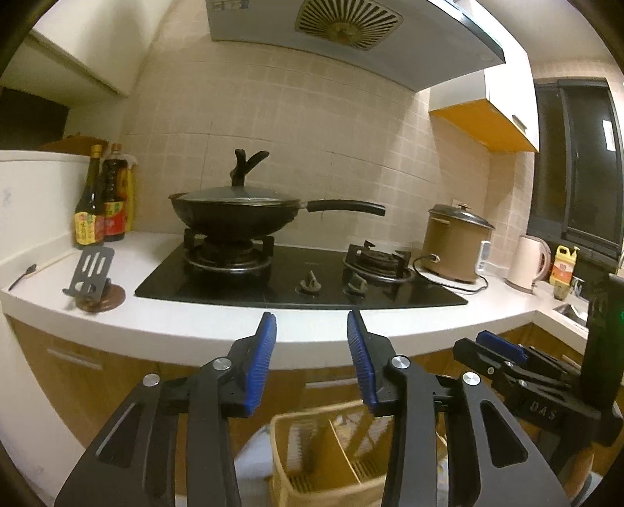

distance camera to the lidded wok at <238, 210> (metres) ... 0.427
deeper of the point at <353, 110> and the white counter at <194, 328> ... point at <353, 110>
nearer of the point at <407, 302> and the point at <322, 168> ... point at <407, 302>
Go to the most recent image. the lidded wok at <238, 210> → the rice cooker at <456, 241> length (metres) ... 0.682
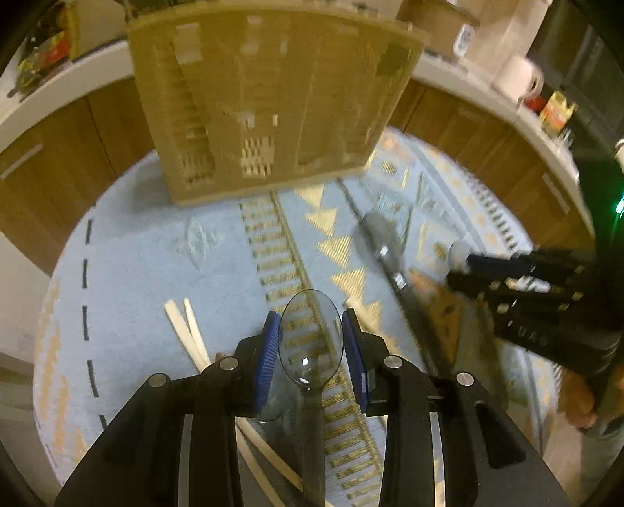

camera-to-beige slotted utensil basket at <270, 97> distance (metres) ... 0.118
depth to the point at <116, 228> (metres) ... 0.151
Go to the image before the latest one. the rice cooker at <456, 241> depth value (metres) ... 0.709
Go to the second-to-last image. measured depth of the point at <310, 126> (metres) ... 0.789
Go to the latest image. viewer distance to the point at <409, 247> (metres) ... 0.193
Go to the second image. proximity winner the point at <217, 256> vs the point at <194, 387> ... point at <194, 387>
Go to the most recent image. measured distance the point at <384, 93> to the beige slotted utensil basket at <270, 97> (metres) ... 0.084
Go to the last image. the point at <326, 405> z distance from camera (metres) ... 0.126
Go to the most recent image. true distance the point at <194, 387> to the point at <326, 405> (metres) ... 0.090
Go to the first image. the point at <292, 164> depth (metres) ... 0.813
